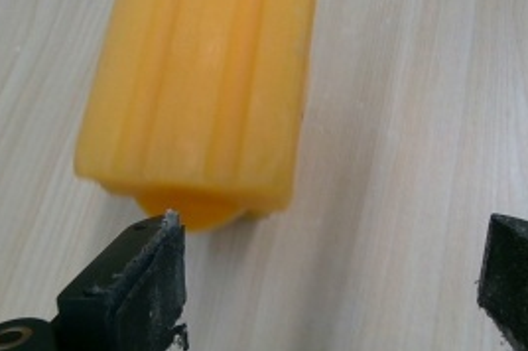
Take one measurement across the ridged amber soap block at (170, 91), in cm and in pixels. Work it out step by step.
Actual span ≈ 7.2 cm
Opposite edges: (95, 81), (302, 109)
Span in the image = √((302 - 95)² + (109 - 81)²) = 209 px
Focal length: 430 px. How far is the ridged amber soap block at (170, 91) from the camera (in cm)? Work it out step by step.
Distance from the camera = focal length · actual span / span in the image = 430 · 7.2 / 209 = 14.8 cm
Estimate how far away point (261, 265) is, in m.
0.21
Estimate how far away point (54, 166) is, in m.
0.24
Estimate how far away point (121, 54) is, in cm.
14.8
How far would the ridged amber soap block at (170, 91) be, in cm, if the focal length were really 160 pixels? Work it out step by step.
Distance from the camera = focal length · actual span / span in the image = 160 · 7.2 / 209 = 5.5 cm
